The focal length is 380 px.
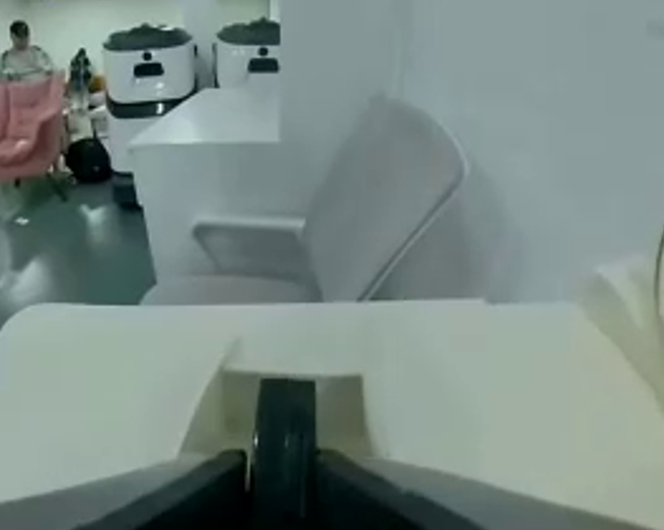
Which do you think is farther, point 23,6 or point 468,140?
point 23,6

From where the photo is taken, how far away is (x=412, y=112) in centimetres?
51.2

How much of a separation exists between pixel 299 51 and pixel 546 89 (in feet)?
1.809

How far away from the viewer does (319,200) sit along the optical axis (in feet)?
2.641

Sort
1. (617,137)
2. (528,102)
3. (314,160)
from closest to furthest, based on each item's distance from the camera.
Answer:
1. (617,137)
2. (528,102)
3. (314,160)

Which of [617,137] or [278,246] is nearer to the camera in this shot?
[617,137]

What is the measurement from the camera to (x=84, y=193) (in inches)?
93.78

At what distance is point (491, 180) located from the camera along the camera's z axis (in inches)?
15.70

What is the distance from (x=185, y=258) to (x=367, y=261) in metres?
0.616

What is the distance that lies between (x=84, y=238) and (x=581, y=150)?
7.529ft

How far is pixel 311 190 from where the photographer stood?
33.72 inches

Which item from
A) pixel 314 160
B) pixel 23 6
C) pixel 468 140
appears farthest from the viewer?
pixel 23 6

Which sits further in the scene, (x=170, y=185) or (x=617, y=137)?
(x=170, y=185)

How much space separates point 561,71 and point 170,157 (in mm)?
770

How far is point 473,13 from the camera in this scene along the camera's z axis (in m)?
0.408

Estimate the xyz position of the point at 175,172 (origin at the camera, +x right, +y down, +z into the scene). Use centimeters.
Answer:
(-35.9, -21.7, 82.0)

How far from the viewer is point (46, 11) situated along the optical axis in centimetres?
427.8

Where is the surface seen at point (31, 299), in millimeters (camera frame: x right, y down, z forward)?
(-1400, 160, 1455)

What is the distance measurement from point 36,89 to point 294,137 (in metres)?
2.734

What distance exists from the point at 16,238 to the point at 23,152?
64.7 cm

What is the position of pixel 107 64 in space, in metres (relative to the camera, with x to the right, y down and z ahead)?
(-1.235, -1.147, 1.768)

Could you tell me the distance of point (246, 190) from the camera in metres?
0.853

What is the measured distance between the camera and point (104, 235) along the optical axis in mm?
1932
